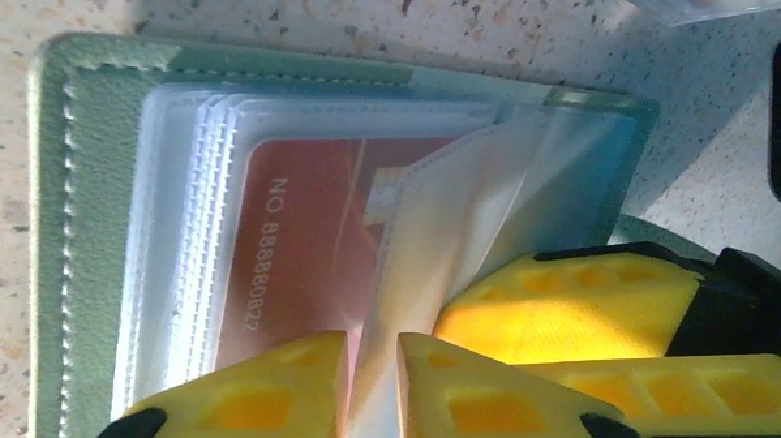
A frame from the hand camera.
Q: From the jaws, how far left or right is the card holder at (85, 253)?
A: 40 millimetres to the left.
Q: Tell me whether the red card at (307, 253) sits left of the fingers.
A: Yes.
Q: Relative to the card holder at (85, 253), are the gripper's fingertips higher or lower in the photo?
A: Lower.
